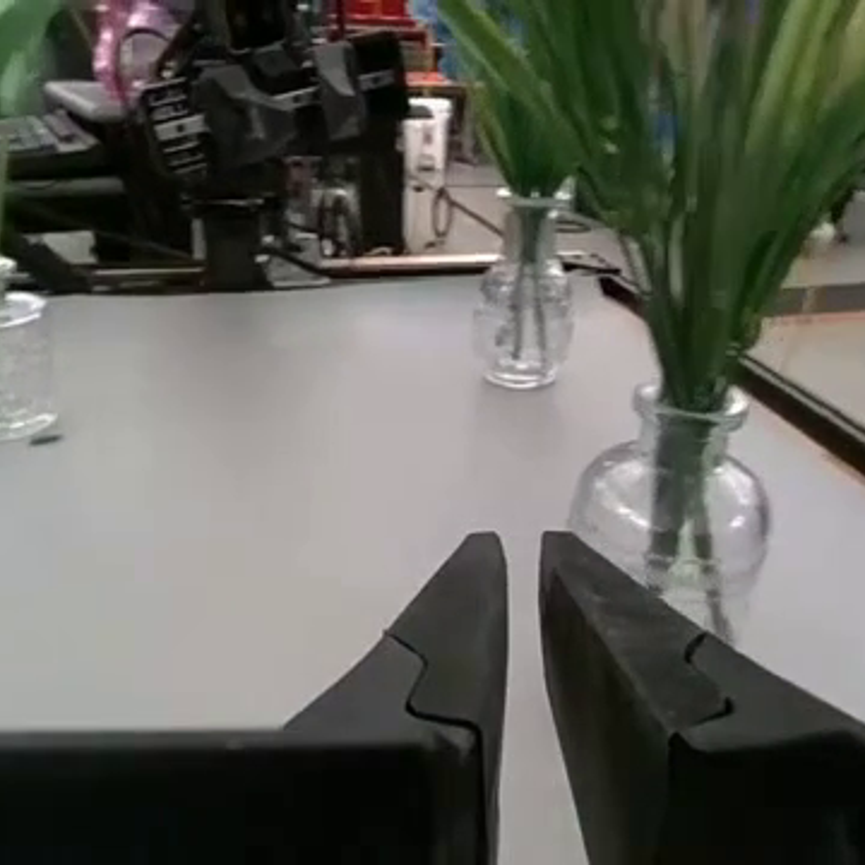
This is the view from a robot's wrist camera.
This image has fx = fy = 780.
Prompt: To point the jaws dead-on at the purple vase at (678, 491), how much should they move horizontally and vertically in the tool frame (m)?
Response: The gripper should go 0.064 m right and 0.049 m down.

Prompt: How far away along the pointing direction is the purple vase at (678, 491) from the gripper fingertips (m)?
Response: 0.132 m along the approach axis.

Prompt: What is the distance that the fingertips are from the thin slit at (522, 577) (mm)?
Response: Estimated at 21 mm.

